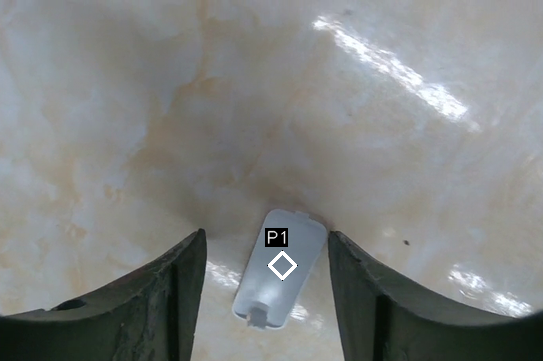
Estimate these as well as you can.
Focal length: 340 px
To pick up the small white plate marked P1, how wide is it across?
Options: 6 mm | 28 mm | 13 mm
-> 28 mm
